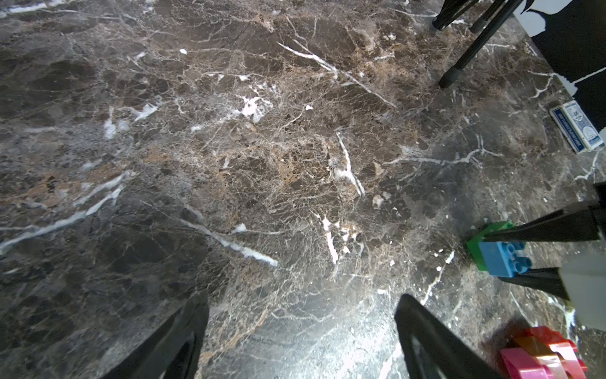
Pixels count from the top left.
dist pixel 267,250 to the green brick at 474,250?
23.7 cm.
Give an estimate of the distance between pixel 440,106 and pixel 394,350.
30.4 cm.
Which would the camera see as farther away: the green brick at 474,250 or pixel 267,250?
The green brick at 474,250.
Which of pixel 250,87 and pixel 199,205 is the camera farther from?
Pixel 250,87.
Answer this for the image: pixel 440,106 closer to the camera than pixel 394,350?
No.
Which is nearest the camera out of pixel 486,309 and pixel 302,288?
Pixel 302,288.
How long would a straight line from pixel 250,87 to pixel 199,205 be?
12.5 cm.
